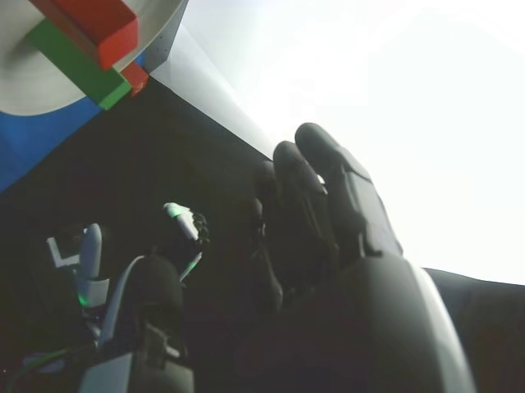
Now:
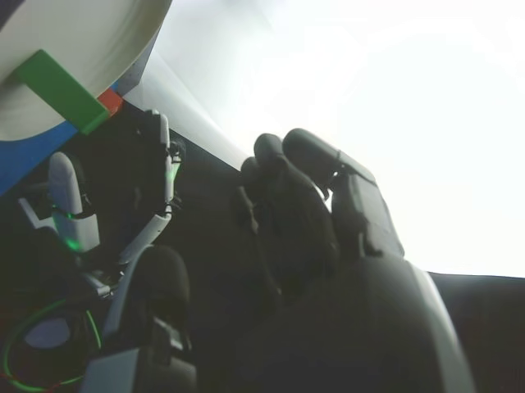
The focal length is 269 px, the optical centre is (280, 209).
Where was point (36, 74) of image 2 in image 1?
[50, 39]
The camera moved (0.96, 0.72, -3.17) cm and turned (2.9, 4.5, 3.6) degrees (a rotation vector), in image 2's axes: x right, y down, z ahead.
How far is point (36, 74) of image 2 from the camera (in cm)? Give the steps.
Match in image 1: (50, 39)
Lens distortion: too large to triangulate
Estimated depth: about 20.8 cm
